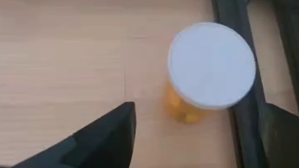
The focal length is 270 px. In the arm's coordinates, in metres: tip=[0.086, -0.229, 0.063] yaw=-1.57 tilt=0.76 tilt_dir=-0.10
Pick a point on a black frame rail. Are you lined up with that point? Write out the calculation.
Black frame rail: pixel (249, 128)
Where the gripper would land if lowered straight down: (175, 145)
Offset right in the image ≈ 0.048 m
Offset up in the image ≈ 0.011 m
Image right, in the arm's axes = (cos(yaw), sin(yaw)) = (cos(-1.57), sin(-1.57)) = (0.001, -1.000)
Image up, in the arm's axes = (-sin(yaw), cos(yaw)) = (1.000, 0.001)
Move = offset right × image right + offset up × image up = 0.048 × (0.001, -1.000) + 0.011 × (1.000, 0.001) = (0.011, -0.048) m
Goal = tip + move = (0.086, -0.229) + (0.011, -0.048) = (0.097, -0.277) m
Length of the move = √(0.011² + (-0.048)²) = 0.049 m
Lined up (within 0.02 m)? 0.049 ≥ 0.02, so no
